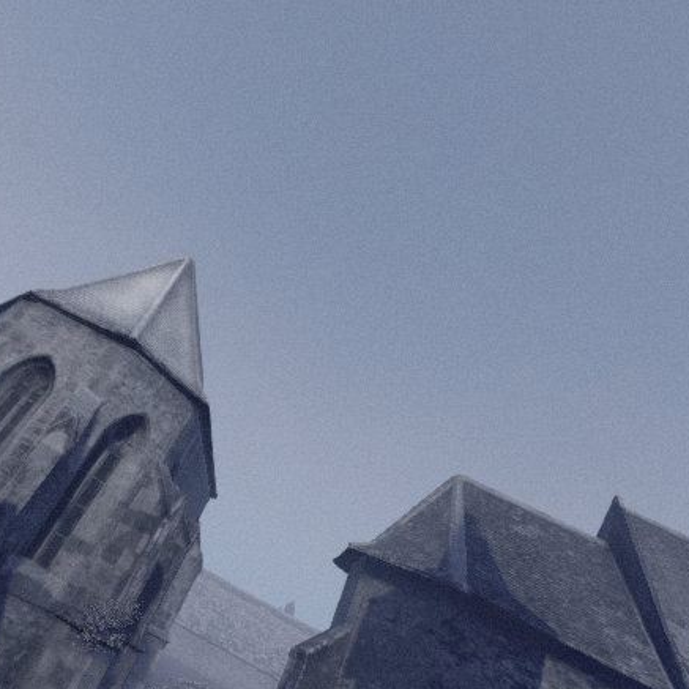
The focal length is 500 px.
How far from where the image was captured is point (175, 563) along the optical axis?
14.2 metres

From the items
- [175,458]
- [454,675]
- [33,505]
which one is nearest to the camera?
[33,505]

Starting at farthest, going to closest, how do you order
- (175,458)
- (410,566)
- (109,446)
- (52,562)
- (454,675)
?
(410,566) → (454,675) → (175,458) → (109,446) → (52,562)

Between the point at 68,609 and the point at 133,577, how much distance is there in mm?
1407

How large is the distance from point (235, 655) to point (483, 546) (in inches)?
2008

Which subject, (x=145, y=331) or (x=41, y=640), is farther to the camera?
(x=145, y=331)

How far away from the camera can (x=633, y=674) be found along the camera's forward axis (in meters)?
15.2

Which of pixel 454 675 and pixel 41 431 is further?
pixel 454 675

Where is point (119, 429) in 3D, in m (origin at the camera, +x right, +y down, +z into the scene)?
(-5.55, 2.03, 12.25)

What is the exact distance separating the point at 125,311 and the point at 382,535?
37.5 ft

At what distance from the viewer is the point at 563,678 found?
50.1 ft

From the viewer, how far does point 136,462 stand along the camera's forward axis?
12.2 metres

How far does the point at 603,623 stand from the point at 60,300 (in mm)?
17942

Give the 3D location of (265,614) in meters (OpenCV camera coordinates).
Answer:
(-10.02, 32.56, 65.30)

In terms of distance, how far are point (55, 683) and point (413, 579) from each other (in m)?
10.1

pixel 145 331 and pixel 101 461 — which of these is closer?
pixel 101 461

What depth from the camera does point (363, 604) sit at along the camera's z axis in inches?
661

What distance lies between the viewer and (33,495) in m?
10.3

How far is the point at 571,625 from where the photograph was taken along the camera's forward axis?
52.4 feet

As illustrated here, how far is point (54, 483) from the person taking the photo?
34.7 ft

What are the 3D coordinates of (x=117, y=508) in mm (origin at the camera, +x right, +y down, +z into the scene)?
(-5276, 3716, 11749)

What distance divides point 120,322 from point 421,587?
11.8 m

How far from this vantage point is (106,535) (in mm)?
11554
